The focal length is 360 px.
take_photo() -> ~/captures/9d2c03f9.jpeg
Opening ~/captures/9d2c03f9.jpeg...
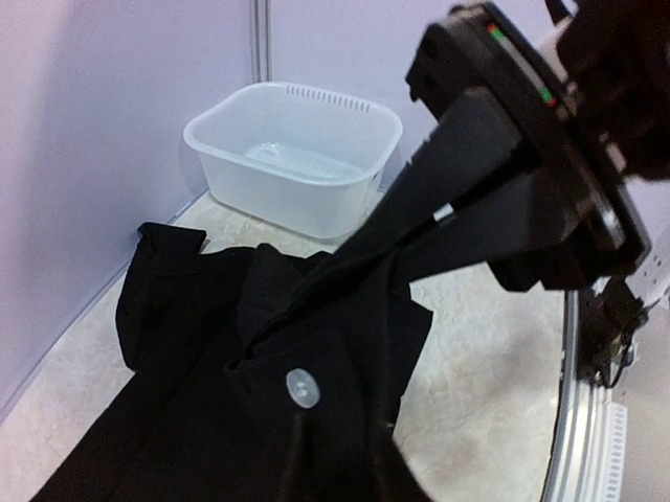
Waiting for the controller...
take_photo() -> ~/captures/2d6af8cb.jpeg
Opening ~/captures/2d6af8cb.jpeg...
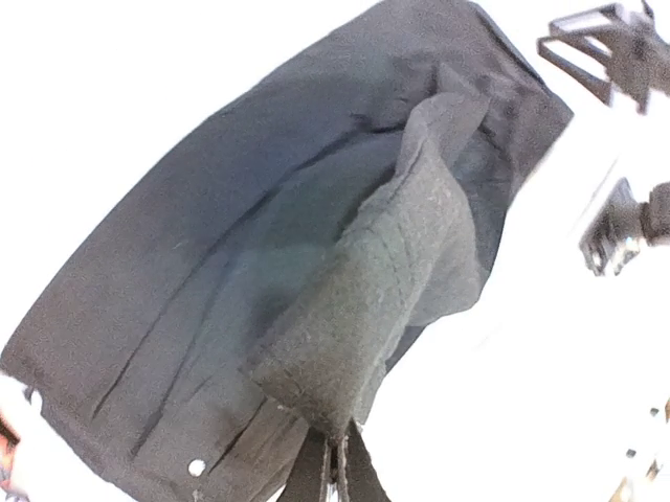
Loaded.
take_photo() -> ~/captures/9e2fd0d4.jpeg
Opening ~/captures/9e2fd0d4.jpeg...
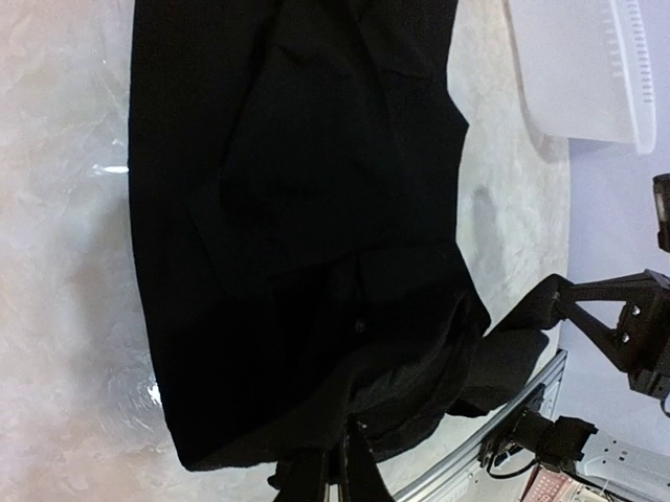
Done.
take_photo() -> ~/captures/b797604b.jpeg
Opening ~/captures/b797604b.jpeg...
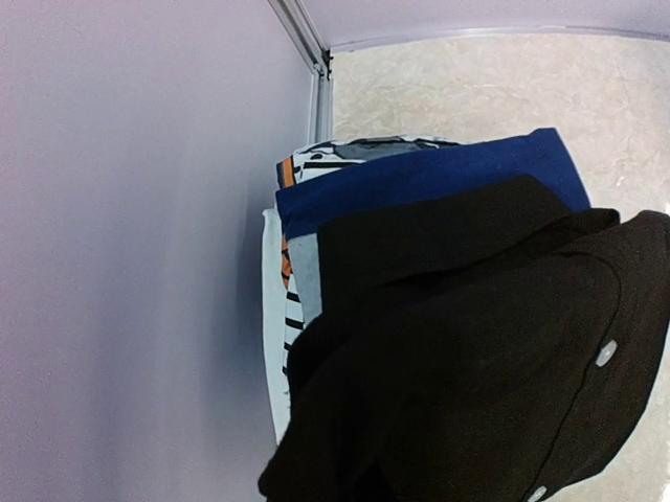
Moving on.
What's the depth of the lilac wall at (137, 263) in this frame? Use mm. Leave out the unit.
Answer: 211
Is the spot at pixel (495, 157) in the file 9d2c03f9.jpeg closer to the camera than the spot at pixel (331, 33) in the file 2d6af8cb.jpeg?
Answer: Yep
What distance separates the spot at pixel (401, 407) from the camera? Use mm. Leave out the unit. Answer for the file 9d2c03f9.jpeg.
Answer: 416
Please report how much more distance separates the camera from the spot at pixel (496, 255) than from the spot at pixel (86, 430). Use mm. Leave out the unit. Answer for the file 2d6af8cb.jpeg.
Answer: 124
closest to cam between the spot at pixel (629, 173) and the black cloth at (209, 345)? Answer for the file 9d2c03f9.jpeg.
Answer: spot at pixel (629, 173)
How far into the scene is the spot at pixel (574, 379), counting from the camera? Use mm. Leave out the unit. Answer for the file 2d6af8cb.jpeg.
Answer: 393
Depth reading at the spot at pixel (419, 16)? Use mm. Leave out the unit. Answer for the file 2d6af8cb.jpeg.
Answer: 343
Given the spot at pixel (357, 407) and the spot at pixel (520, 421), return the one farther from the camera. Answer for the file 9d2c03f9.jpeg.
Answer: spot at pixel (520, 421)
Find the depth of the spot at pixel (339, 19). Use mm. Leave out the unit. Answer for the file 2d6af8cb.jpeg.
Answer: 314
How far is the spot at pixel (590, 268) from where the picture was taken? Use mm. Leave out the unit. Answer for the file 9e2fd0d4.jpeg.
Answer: 531
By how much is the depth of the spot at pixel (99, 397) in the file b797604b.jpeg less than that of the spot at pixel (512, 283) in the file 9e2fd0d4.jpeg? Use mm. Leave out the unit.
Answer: 250
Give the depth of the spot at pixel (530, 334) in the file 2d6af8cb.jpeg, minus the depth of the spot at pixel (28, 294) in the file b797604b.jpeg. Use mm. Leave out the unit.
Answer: 235
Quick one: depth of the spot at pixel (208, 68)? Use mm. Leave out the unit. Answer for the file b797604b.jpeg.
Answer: 285
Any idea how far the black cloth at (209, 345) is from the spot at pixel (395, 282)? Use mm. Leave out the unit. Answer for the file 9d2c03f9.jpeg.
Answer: 415
